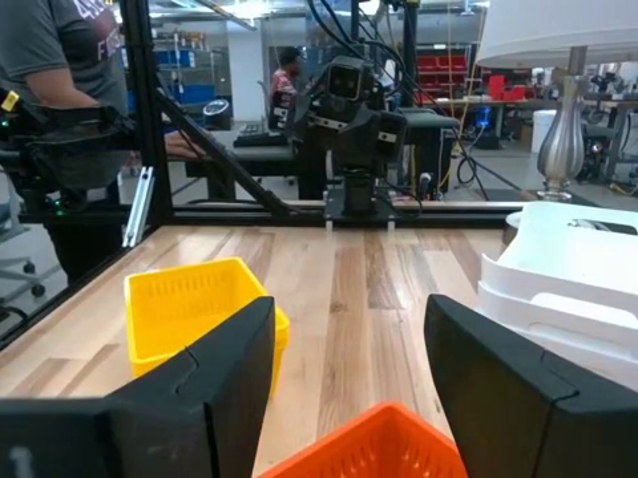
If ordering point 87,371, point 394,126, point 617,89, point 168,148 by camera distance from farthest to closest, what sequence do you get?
point 617,89 > point 168,148 > point 394,126 > point 87,371

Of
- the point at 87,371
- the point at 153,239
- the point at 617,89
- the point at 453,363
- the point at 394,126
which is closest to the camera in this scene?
the point at 453,363

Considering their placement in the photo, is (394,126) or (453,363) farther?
(394,126)

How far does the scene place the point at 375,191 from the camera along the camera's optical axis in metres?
0.780

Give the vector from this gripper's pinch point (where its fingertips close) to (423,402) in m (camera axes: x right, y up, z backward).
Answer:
(0.077, -0.115, -0.243)

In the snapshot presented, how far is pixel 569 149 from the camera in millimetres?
587

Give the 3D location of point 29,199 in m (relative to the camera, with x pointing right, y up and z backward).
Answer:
(-0.560, 0.076, -0.814)

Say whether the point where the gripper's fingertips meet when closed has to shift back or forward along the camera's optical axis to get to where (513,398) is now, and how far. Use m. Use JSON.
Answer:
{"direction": "back", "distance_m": 0.042}

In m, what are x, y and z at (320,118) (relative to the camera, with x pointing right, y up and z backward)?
(0.002, 0.164, -0.587)

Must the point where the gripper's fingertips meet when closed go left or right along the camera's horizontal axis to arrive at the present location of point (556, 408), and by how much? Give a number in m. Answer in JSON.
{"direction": "right", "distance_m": 0.024}

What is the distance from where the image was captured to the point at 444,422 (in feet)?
1.091

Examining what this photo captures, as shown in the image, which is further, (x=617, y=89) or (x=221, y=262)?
(x=617, y=89)

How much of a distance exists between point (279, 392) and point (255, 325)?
0.999 feet

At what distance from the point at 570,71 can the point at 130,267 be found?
0.640 metres

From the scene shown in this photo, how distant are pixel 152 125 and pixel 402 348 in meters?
0.555

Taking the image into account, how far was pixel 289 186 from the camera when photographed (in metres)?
1.180

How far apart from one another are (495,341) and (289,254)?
0.590 m

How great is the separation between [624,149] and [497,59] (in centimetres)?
451.4

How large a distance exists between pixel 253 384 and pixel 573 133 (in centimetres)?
63.5

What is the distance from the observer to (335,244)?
69.7 centimetres

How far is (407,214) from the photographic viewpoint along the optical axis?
31.13 inches

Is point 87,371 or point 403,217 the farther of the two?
point 403,217

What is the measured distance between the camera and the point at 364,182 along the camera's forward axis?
758 mm

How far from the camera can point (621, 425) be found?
1.88 inches

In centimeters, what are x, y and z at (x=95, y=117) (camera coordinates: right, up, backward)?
(-40.3, 21.9, -76.2)

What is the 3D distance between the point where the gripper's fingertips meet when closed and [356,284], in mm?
455

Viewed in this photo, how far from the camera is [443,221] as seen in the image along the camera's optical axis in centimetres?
77.3
